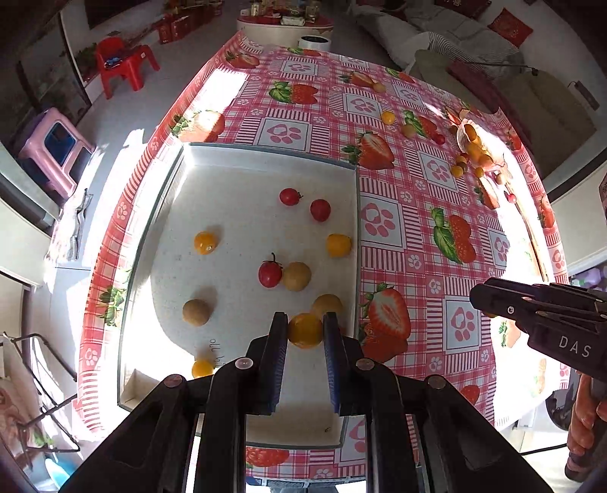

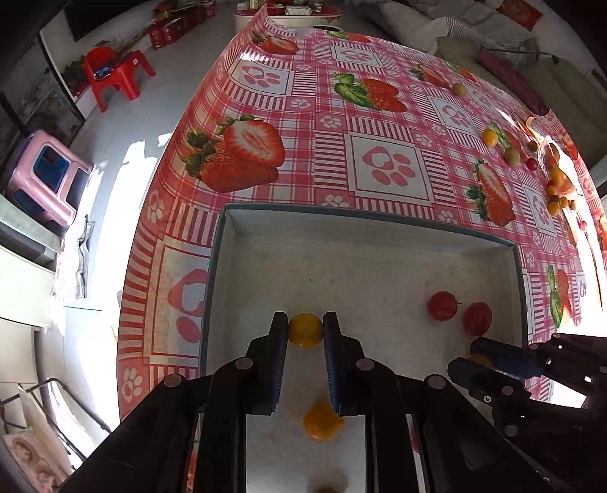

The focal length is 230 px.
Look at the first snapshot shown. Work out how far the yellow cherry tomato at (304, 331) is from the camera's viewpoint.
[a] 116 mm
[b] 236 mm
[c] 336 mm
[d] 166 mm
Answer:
[a]
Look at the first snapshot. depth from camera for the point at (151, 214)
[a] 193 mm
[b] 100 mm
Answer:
[a]
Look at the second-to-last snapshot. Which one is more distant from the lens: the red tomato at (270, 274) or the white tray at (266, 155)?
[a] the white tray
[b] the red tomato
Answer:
[a]
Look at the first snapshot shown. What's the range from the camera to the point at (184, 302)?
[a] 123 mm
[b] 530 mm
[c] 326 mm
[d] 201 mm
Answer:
[d]
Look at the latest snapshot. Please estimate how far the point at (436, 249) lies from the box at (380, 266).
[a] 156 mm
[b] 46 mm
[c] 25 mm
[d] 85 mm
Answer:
[b]
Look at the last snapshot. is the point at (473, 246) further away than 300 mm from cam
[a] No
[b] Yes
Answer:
[a]
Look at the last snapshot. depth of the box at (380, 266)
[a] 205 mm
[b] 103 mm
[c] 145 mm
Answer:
[c]
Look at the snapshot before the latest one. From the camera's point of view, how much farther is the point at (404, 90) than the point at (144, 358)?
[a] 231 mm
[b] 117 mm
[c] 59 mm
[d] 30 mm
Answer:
[a]
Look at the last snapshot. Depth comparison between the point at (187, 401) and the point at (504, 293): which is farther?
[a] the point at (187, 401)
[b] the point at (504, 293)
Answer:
[b]
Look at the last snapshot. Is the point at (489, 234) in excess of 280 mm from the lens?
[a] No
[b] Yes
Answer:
[a]
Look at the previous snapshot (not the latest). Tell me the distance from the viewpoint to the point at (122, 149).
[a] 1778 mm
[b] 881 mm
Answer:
[b]
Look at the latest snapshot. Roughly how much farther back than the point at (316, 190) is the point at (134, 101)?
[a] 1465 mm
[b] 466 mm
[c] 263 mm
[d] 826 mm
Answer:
[d]
